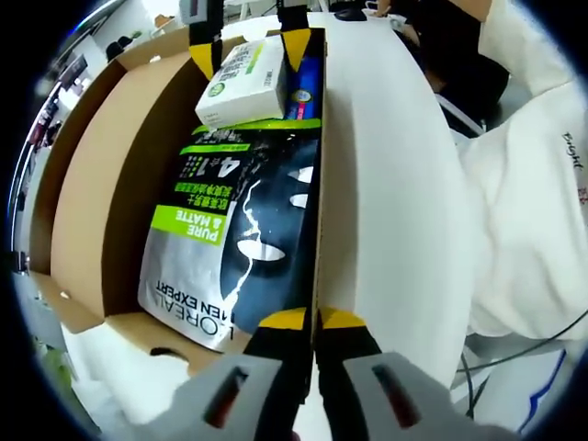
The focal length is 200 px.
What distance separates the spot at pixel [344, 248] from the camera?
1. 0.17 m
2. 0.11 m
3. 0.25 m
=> 1
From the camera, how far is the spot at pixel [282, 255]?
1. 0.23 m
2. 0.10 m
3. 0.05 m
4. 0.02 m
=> 2
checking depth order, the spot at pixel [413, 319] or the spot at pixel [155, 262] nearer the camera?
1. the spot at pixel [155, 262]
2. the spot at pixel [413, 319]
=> 1
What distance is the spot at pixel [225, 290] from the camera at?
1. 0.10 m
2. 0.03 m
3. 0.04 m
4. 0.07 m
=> 1
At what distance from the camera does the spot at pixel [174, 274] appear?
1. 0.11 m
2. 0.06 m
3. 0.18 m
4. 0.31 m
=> 1
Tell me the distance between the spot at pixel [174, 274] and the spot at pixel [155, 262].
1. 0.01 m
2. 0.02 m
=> 2
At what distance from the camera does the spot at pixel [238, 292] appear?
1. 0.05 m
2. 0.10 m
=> 2
